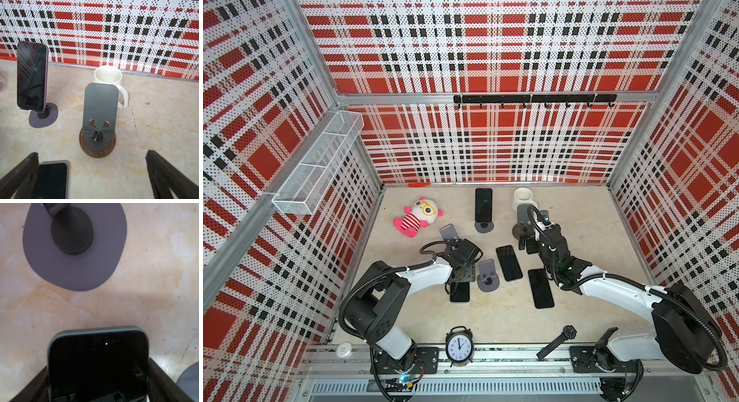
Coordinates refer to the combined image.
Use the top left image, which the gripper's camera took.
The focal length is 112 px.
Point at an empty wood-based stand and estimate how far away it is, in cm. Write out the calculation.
Position in the image: (97, 120)
Edge pixels: (95, 158), (102, 83)
Span in pixels = √((102 - 95)² + (158 - 83)²) = 75 px
Actual span ≈ 16.1 cm
Depth = focal length × actual span / span in pixels = 112 × 16.1 / 75 = 24.0 cm
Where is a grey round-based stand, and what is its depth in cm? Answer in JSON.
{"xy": [43, 118], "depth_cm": 32.2}
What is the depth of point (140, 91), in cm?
39.9
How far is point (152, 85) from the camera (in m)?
0.42
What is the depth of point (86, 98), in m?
0.22
